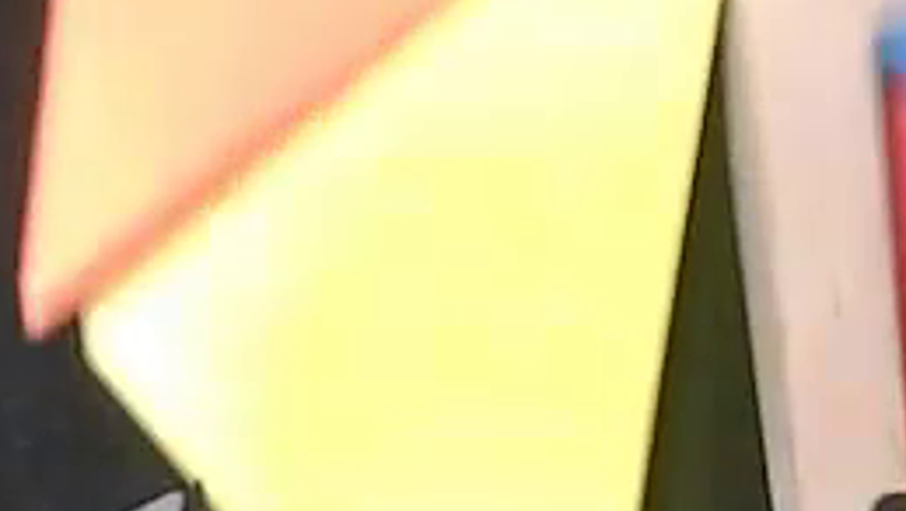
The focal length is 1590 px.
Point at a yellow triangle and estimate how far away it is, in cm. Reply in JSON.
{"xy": [397, 351], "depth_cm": 13.3}
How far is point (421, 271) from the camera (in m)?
0.13
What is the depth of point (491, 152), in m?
0.13
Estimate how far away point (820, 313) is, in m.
0.13
